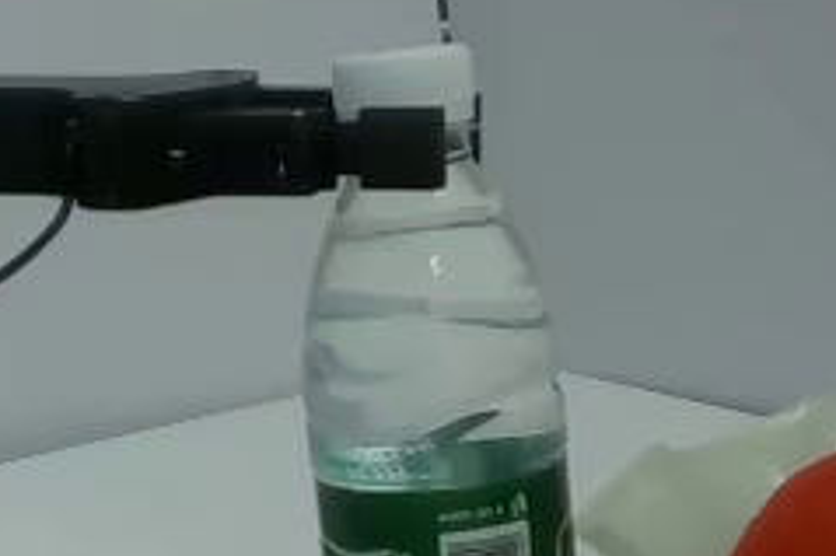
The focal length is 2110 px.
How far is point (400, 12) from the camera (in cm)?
98.5
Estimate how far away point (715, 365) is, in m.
0.870
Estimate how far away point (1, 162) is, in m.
0.482
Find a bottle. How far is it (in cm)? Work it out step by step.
Position in the image: (428, 372)
Edges: (314, 455), (564, 430)
Apparent size = √((564 − 314)² + (455 − 430)²) = 251 px
Real size ≈ 5.8 cm
Depth = focal length × real size / apparent size = 2110 × 5.8 / 251 = 48.8 cm
